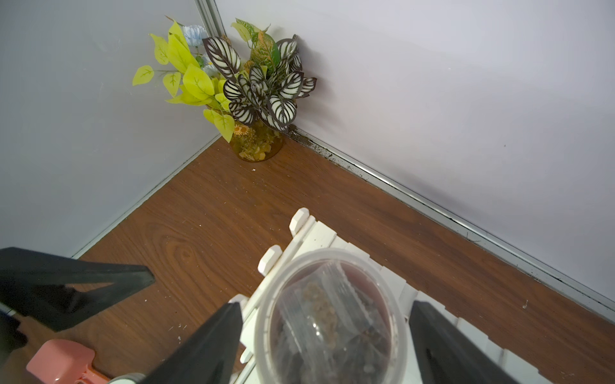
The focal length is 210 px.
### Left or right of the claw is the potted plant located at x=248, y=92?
left

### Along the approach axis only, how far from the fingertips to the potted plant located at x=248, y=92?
32.1 cm

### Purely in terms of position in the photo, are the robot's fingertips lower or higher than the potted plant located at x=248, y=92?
lower

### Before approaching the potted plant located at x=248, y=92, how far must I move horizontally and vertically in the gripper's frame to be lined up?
12.2 cm left, then 6.9 cm up

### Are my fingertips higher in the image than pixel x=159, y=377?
yes

